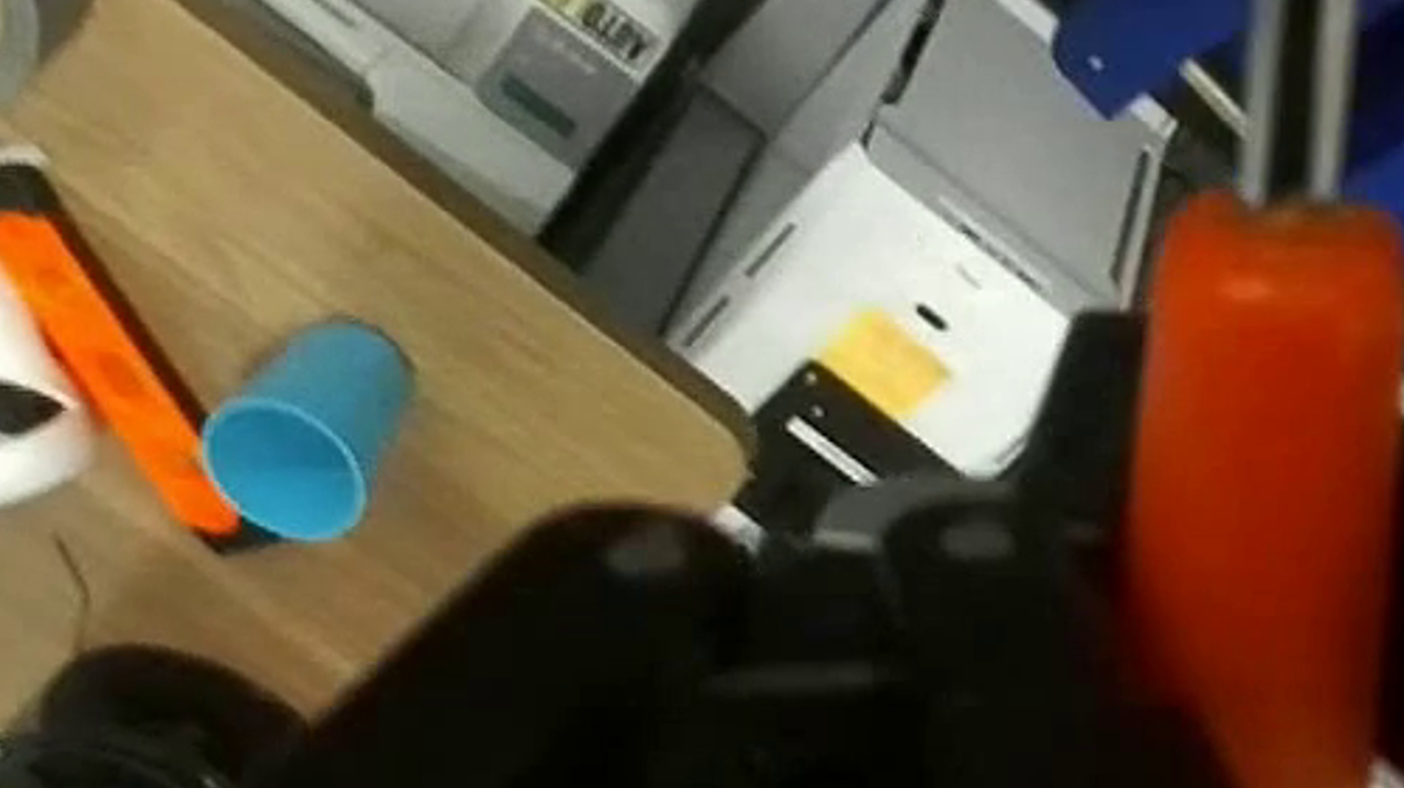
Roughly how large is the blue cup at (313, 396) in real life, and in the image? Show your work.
Physical size ≈ 11.0 cm
Edge pixels: (259, 527), (345, 322)
Size in pixels = √((345 - 259)² + (527 - 322)²) = 222 px
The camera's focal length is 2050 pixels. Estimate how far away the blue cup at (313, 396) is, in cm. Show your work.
Distance = focal length · physical size / size in pixels = 2050 · 11.0 / 222 = 101.6 cm
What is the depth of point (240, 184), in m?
1.018
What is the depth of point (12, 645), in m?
1.265
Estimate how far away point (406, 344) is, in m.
1.054
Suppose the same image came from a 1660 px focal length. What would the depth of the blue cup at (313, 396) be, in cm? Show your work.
Distance = focal length · physical size / size in pixels = 1660 · 11.0 / 222 = 82.3 cm
